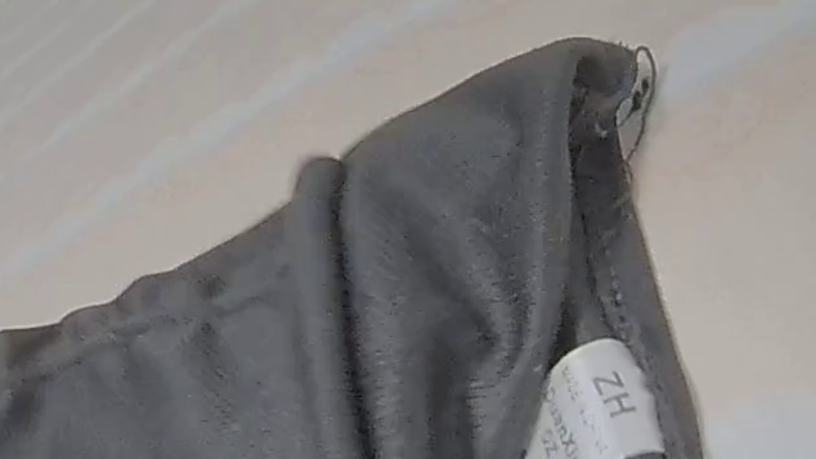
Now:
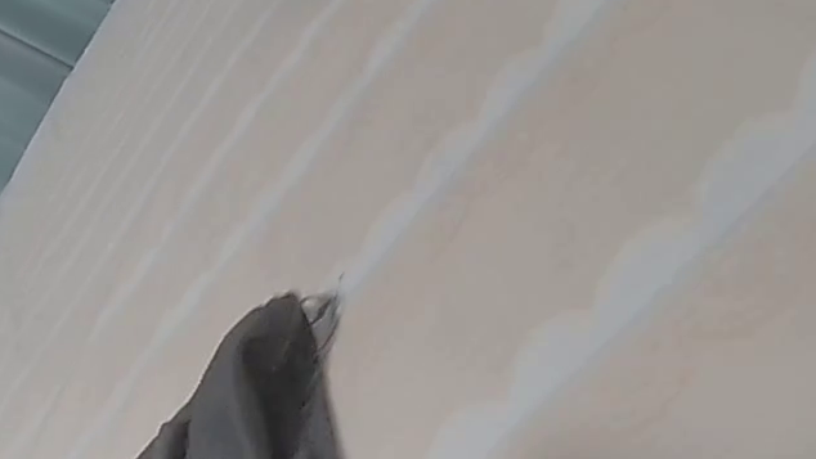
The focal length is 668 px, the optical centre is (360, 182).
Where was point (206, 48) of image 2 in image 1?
out of view
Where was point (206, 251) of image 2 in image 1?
[245, 75]
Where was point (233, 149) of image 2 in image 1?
out of view
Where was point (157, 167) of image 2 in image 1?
out of view
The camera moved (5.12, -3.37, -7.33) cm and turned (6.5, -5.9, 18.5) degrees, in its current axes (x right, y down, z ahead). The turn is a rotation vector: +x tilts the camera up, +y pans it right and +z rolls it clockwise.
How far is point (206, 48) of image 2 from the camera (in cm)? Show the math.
Match in image 1: out of view, so can't triangulate
Depth ≈ 48.1 cm
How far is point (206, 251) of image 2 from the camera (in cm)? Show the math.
Match in image 1: (245, 75)
Lens distortion: small
With the camera's turn undone = (245, 75) rotated by (-6.5, 5.9, -18.5) degrees = (299, 181)
Shift in x = 299 - 206 = 93 px
Pixels from centre = 299 - 360 = -61 px
Depth = (focal length · move right - pixels from centre · move ahead) / shift = (668 · 5.12 - (-61) · (-7.33)) / 93 = (3420.16 - 447.13) / 93 = 2973.03 / 93 = 32.0 cm
